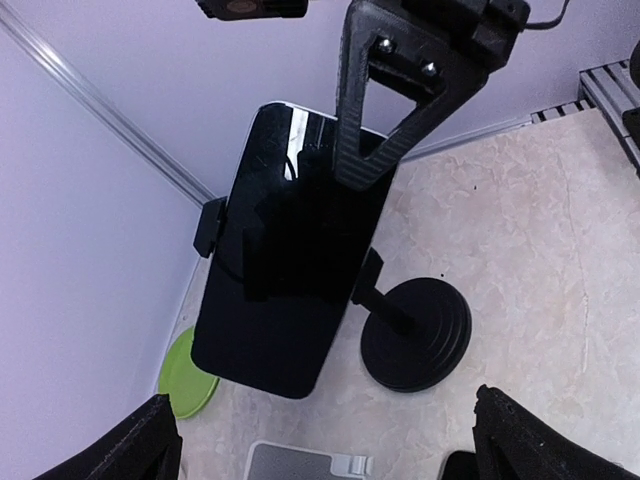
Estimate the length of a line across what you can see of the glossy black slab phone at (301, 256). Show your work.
Actual size ≈ 6.6 cm
Edge pixels: (222, 230), (357, 274)
Size in pixels = √((357 − 222)² + (274 − 230)²) = 142 px
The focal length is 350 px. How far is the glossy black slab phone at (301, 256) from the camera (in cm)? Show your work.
Depth = focal length × actual size ÷ size in pixels = 350 × 6.6 ÷ 142 = 16.3 cm
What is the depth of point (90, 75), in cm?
50.3
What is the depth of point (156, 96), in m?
0.54
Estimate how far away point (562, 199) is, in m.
0.30
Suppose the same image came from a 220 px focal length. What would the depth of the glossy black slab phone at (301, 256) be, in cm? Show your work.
Depth = focal length × actual size ÷ size in pixels = 220 × 6.6 ÷ 142 = 10.2 cm
